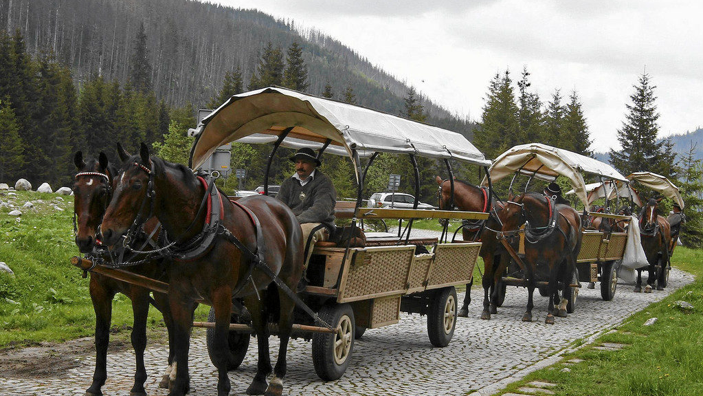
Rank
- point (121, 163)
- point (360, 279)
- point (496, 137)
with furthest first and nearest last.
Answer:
point (496, 137) → point (360, 279) → point (121, 163)

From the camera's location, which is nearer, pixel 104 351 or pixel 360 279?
pixel 104 351

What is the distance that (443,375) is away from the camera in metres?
8.09

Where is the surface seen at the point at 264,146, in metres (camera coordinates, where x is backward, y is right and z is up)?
(-54.45, -6.62, 3.93)

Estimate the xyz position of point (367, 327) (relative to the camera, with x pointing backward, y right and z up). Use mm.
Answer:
(-8343, 182, -1495)

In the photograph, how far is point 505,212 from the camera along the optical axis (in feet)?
41.6

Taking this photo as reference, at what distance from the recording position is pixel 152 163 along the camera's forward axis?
5709mm

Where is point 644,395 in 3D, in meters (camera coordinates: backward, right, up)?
(-6.36, 2.55, -1.72)

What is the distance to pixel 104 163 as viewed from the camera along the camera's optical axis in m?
5.62

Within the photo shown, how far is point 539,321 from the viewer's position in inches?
507

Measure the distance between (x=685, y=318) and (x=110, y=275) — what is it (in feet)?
32.4

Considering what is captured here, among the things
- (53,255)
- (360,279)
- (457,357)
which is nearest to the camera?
(360,279)

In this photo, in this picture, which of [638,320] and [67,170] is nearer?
[638,320]

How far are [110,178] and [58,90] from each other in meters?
68.3

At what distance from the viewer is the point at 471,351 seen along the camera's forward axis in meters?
9.69

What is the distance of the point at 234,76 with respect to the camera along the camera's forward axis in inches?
2754

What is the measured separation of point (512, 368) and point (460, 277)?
206cm

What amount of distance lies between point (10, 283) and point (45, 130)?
5726 cm

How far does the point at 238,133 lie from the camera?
335 inches

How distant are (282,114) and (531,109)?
220 ft

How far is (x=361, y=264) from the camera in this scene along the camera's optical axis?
7688mm

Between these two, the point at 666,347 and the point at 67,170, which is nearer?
the point at 666,347

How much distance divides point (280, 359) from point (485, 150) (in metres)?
56.5
